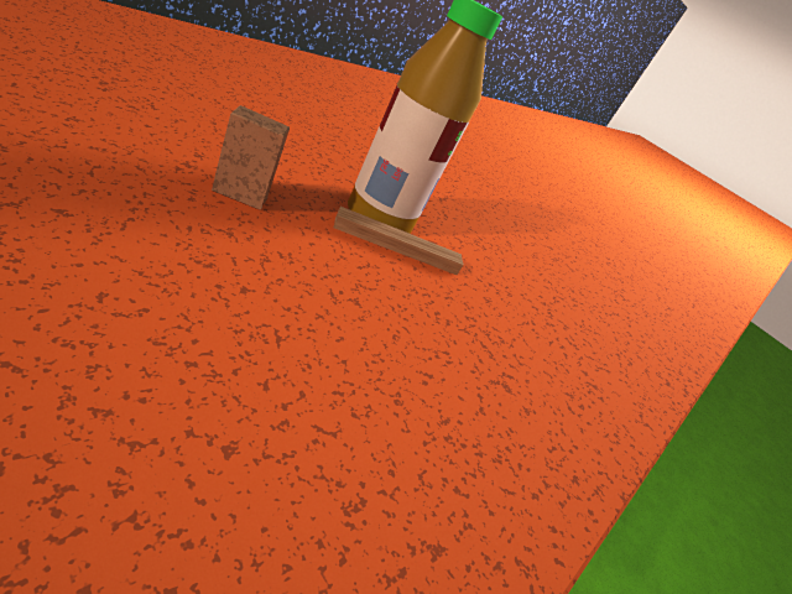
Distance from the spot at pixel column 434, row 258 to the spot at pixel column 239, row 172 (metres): 0.135 m
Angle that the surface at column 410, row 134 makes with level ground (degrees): 90°
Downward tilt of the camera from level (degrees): 32°
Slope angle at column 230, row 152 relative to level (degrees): 90°
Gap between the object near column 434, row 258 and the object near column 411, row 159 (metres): 0.005 m
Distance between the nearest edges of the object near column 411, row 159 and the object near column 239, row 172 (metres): 0.062 m
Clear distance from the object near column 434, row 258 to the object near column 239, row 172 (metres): 0.045 m
